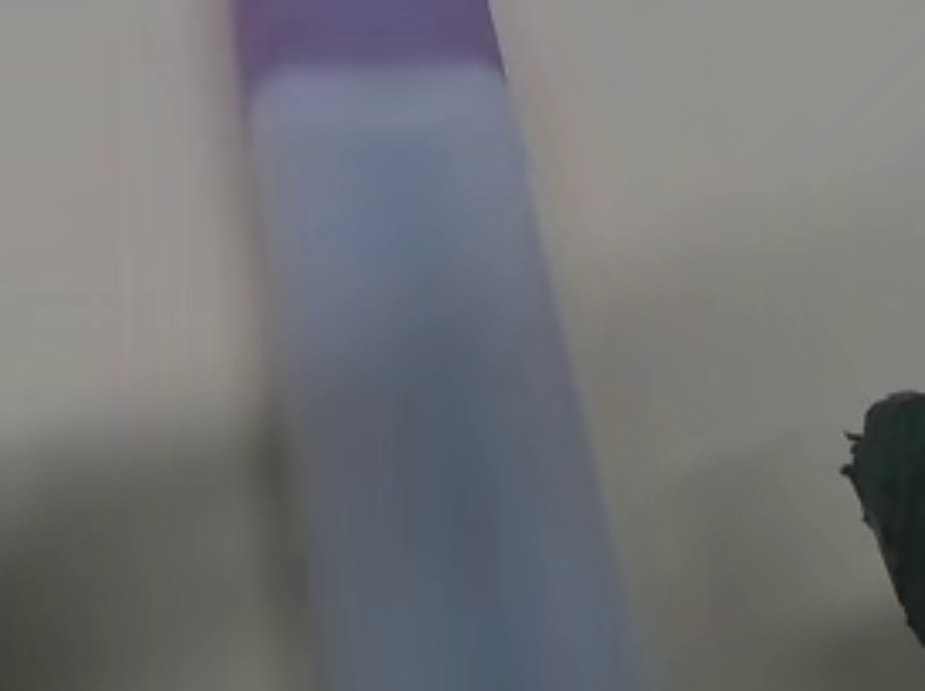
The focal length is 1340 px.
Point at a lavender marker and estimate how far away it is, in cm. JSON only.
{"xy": [428, 438], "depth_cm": 11.6}
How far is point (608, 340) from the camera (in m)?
0.140
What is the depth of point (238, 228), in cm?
14.5
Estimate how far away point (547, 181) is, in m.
0.151
